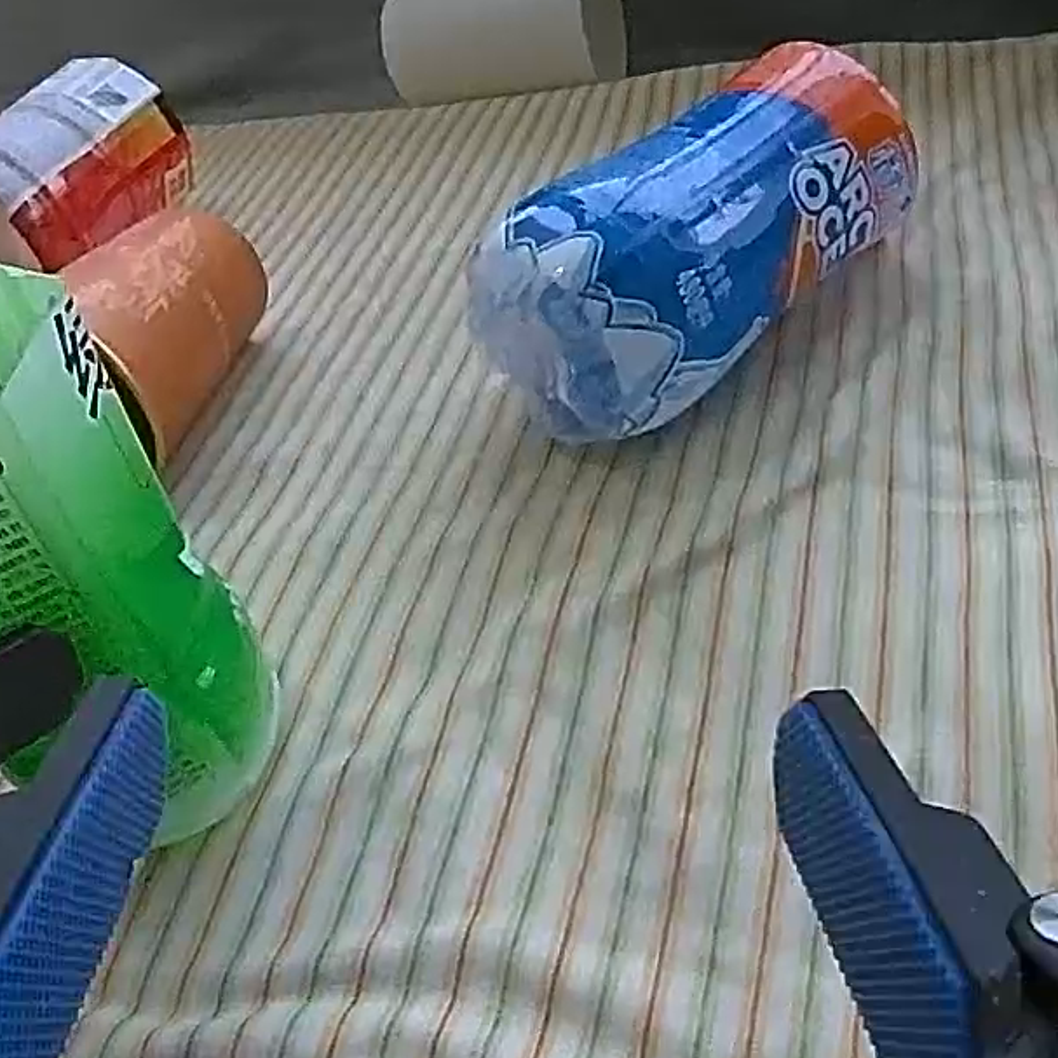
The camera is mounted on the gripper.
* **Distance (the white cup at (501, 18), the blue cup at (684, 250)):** 23.2 cm
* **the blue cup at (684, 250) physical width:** 5.7 cm
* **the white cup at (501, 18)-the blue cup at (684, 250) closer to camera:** the blue cup
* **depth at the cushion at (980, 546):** 21.8 cm
